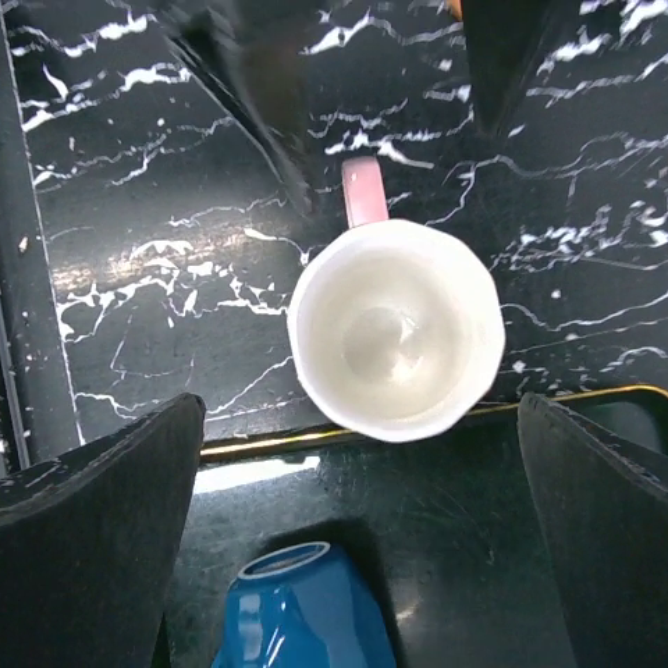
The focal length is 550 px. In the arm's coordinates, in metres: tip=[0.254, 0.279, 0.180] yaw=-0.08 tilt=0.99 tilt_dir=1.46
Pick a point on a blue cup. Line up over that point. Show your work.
Blue cup: pixel (302, 611)
Where the gripper would land: (358, 410)
Offset right in the image ≈ -0.024 m
Offset up in the image ≈ -0.087 m
Image right, in the arm's axes = (cos(yaw), sin(yaw)) = (cos(-0.08), sin(-0.08)) = (0.997, -0.080)
Image up, in the arm's axes = (-sin(yaw), cos(yaw)) = (0.080, 0.997)
Move = offset right × image right + offset up × image up = -0.024 × (0.997, -0.080) + (-0.087) × (0.080, 0.997) = (-0.031, -0.085) m
Goal = tip + move = (0.254, 0.279) + (-0.031, -0.085) = (0.223, 0.194) m
Length of the move = √((-0.031)² + (-0.085)²) = 0.090 m
Lined up before the move (within 0.02 m)? 0.090 ≥ 0.02, so no
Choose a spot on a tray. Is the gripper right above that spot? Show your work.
Tray: pixel (433, 515)
Where the gripper would land: (358, 410)
Offset right in the image ≈ 0.044 m
Offset up in the image ≈ -0.061 m
Image right, in the arm's axes = (cos(yaw), sin(yaw)) = (cos(-0.08), sin(-0.08)) = (0.997, -0.080)
Image up, in the arm's axes = (-sin(yaw), cos(yaw)) = (0.080, 0.997)
Move = offset right × image right + offset up × image up = 0.044 × (0.997, -0.080) + (-0.061) × (0.080, 0.997) = (0.039, -0.064) m
Goal = tip + move = (0.254, 0.279) + (0.039, -0.064) = (0.293, 0.215) m
Length of the move = √(0.039² + (-0.064)²) = 0.075 m
Lined up (within 0.02 m)? 0.075 ≥ 0.02, so no
